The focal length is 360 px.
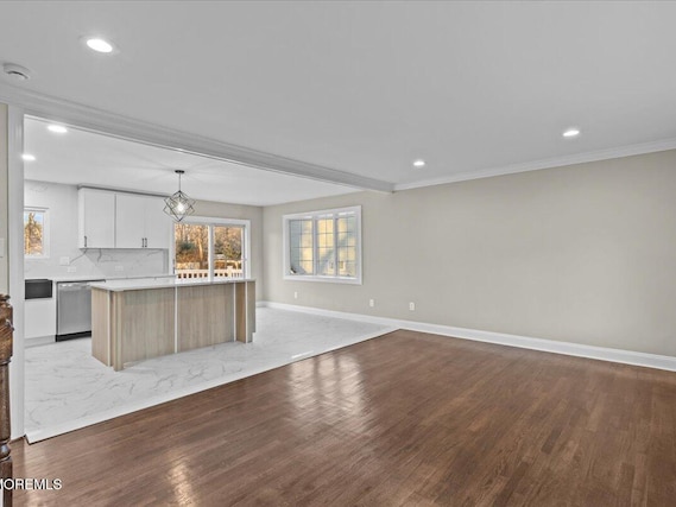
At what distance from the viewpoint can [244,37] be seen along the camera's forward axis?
6.57ft

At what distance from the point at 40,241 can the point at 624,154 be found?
8.14 metres

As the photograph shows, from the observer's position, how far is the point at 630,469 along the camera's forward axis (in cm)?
225

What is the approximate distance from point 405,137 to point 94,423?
12.3 ft

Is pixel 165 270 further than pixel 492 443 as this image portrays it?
Yes

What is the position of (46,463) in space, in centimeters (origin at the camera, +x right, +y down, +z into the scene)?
(-180, 130, 217)

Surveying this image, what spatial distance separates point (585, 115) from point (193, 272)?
6.95m

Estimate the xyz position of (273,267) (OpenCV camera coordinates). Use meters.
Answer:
(-1.53, 0.34, 8.53)

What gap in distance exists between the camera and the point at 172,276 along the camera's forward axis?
22.8 feet

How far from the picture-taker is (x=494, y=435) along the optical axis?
2637 millimetres

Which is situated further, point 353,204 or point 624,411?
point 353,204

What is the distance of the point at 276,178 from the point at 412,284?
283 centimetres

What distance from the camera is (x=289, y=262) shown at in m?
8.27

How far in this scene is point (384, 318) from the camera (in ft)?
21.4

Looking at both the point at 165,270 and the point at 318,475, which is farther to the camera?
the point at 165,270

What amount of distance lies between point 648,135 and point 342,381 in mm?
4043

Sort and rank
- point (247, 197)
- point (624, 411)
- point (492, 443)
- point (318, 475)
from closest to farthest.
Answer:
point (318, 475) < point (492, 443) < point (624, 411) < point (247, 197)

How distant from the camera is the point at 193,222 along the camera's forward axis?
7.49 metres

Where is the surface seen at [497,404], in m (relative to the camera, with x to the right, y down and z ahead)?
(1.36, 1.29, 3.17)

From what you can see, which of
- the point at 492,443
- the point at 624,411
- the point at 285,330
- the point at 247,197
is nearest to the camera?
the point at 492,443

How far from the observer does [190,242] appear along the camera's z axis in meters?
7.50

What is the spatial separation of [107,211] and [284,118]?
449 cm

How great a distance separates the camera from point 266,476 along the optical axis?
2102 mm
